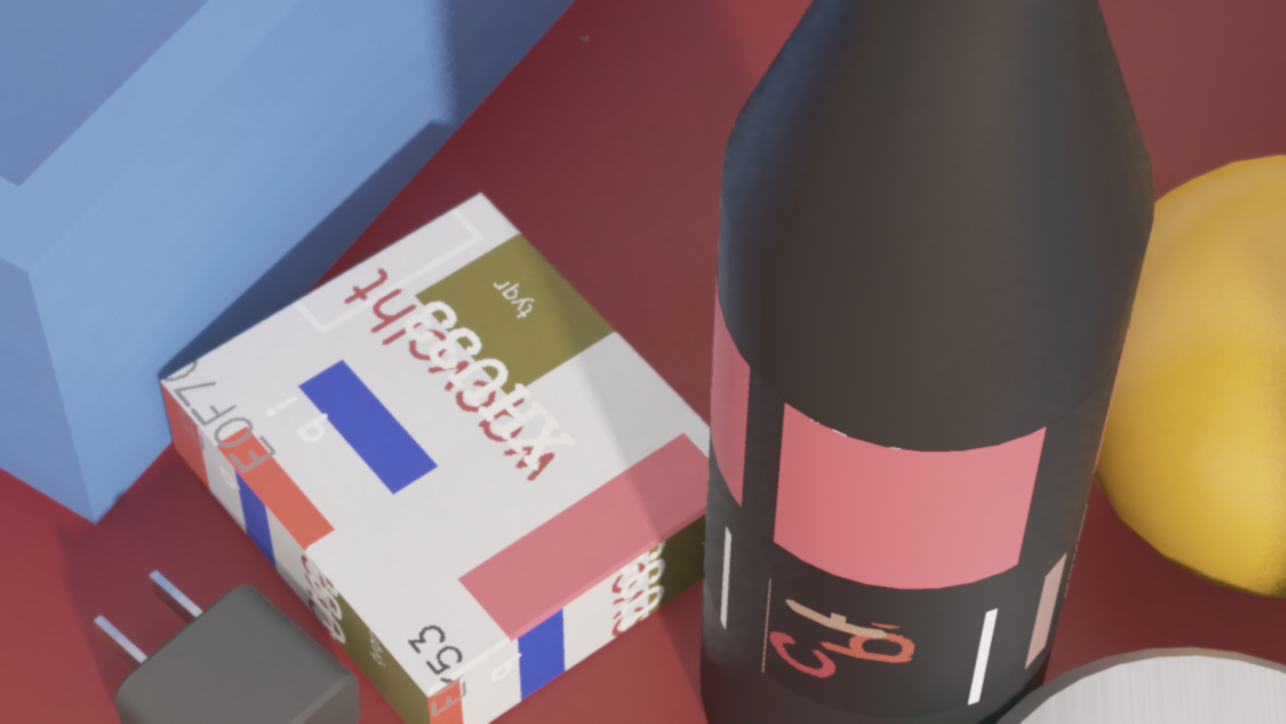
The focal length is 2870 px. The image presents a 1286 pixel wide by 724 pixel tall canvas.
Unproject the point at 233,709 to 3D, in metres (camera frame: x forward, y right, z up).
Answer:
(0.484, -0.069, -0.059)

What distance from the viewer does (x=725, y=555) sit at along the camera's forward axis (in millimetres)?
453

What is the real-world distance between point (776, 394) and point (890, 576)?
39 millimetres

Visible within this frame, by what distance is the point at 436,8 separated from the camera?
1.810ft

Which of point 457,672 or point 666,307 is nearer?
point 457,672

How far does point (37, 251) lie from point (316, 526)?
0.07 metres

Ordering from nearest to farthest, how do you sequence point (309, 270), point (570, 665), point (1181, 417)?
point (1181, 417), point (570, 665), point (309, 270)

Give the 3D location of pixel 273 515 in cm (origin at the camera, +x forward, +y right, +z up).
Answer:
(50.3, -6.5, -2.7)

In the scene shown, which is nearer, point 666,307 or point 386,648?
point 386,648

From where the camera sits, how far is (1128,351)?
1.588 feet

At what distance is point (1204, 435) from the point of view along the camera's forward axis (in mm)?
474

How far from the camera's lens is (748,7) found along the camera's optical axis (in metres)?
0.60

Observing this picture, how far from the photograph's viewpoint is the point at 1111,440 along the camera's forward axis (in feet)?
1.61

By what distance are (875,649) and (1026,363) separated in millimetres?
74

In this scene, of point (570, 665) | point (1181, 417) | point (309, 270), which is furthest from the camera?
point (309, 270)

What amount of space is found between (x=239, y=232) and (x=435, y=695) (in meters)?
0.10

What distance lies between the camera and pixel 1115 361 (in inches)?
16.07

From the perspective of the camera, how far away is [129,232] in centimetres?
49.0

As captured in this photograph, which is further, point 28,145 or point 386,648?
point 28,145

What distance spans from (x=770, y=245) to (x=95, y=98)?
0.789 feet

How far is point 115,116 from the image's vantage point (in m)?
0.49

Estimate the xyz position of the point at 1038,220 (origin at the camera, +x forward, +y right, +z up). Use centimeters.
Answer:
(37.1, 5.1, 1.8)

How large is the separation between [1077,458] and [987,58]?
0.08 meters
